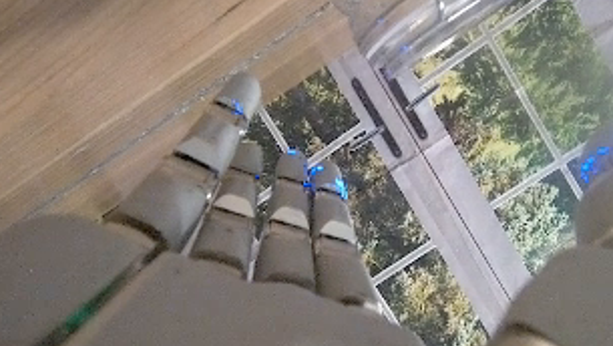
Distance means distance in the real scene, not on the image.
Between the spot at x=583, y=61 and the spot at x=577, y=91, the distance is 4 centimeters.
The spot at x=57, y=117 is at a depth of 30 centimeters.
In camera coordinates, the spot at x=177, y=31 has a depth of 28 centimeters.
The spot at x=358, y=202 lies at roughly 68 centimeters from the camera.
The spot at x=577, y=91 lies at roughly 59 centimeters from the camera.
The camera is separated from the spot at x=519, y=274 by 64 centimeters.
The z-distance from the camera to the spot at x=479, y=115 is 62 centimeters.
